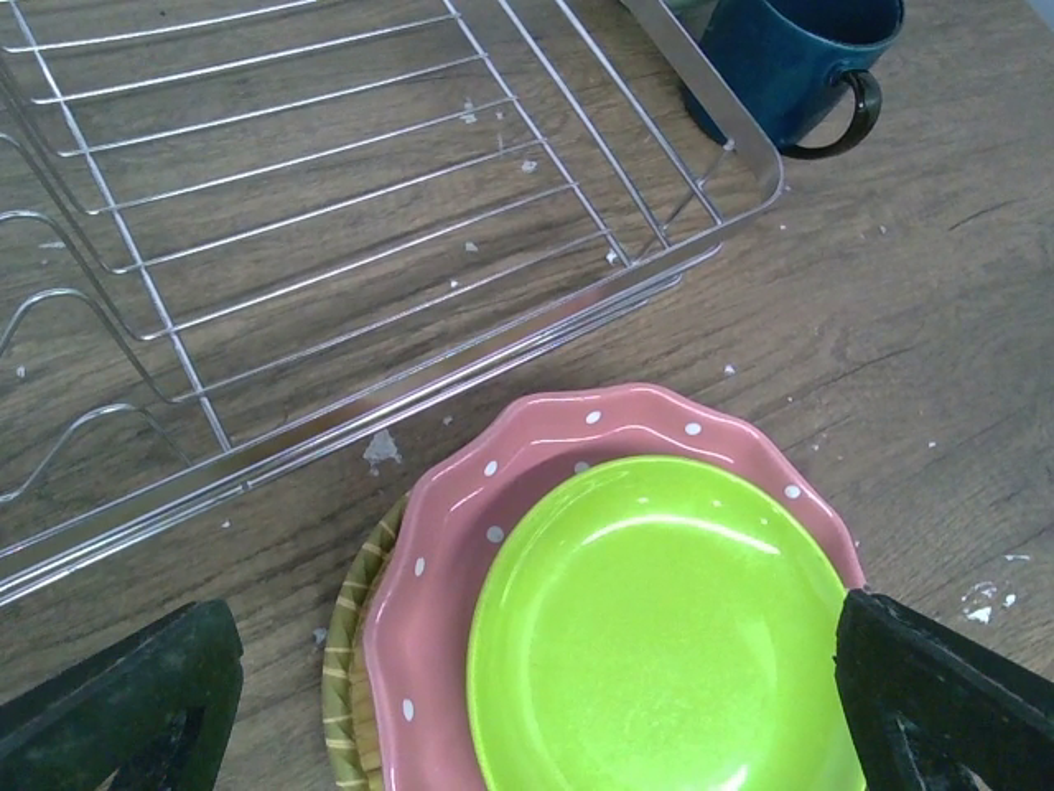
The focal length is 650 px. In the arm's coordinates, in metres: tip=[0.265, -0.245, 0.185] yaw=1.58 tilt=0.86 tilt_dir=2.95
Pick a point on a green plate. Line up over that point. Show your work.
Green plate: pixel (657, 627)
Spot straight below the gripper: (449, 657)
Error right in the picture ~ 0.073 m
Error up in the picture ~ 0.009 m
Picture right, in the arm's axes = (cos(yaw), sin(yaw)) = (cos(1.58), sin(1.58)) = (-0.009, 1.000)
Picture up, in the arm's axes = (-sin(yaw), cos(yaw)) = (-1.000, -0.009)
Move = error right * picture right + error up * picture up = 0.073 * (-0.009, 1.000) + 0.009 * (-1.000, -0.009) = (-0.010, 0.073) m
New position = tip + move = (0.265, -0.245) + (-0.010, 0.073) = (0.255, -0.172) m
Length of the move = sqrt((-0.010)**2 + 0.073**2) = 0.074 m
Already lined up (within 0.02 m)? 0.074 >= 0.02, so no
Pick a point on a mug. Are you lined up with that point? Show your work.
Mug: pixel (792, 60)
Spot straight below the gripper: (449, 657)
Error right in the picture ~ 0.156 m
Error up in the picture ~ 0.275 m
Picture right, in the arm's axes = (cos(yaw), sin(yaw)) = (cos(1.58), sin(1.58)) = (-0.009, 1.000)
Picture up, in the arm's axes = (-sin(yaw), cos(yaw)) = (-1.000, -0.009)
Move = error right * picture right + error up * picture up = 0.156 * (-0.009, 1.000) + 0.275 * (-1.000, -0.009) = (-0.276, 0.154) m
New position = tip + move = (0.265, -0.245) + (-0.276, 0.154) = (-0.011, -0.091) m
Length of the move = sqrt((-0.276)**2 + 0.154**2) = 0.316 m
Lined up (within 0.02 m)? 0.316 >= 0.02, so no
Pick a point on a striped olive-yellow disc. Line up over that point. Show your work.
Striped olive-yellow disc: pixel (346, 659)
Spot straight below the gripper: (449, 657)
Error right in the picture ~ -0.034 m
Error up in the picture ~ -0.001 m
Picture right, in the arm's axes = (cos(yaw), sin(yaw)) = (cos(1.58), sin(1.58)) = (-0.009, 1.000)
Picture up, in the arm's axes = (-sin(yaw), cos(yaw)) = (-1.000, -0.009)
Move = error right * picture right + error up * picture up = -0.034 * (-0.009, 1.000) + (-0.001) * (-1.000, -0.009) = (0.001, -0.034) m
New position = tip + move = (0.265, -0.245) + (0.001, -0.034) = (0.266, -0.279) m
Length of the move = sqrt(0.001**2 + (-0.034)**2) = 0.034 m
Already lined up (within 0.02 m)? 0.034 >= 0.02, so no
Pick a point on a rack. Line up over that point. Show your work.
Rack: pixel (330, 215)
Spot straight below the gripper: (449, 657)
Error right in the picture ~ -0.063 m
Error up in the picture ~ 0.200 m
Picture right, in the arm's axes = (cos(yaw), sin(yaw)) = (cos(1.58), sin(1.58)) = (-0.009, 1.000)
Picture up, in the arm's axes = (-sin(yaw), cos(yaw)) = (-1.000, -0.009)
Move = error right * picture right + error up * picture up = -0.063 * (-0.009, 1.000) + 0.200 * (-1.000, -0.009) = (-0.199, -0.065) m
New position = tip + move = (0.265, -0.245) + (-0.199, -0.065) = (0.066, -0.310) m
Length of the move = sqrt((-0.199)**2 + (-0.065)**2) = 0.209 m
Already lined up (within 0.02 m)? 0.209 >= 0.02, so no
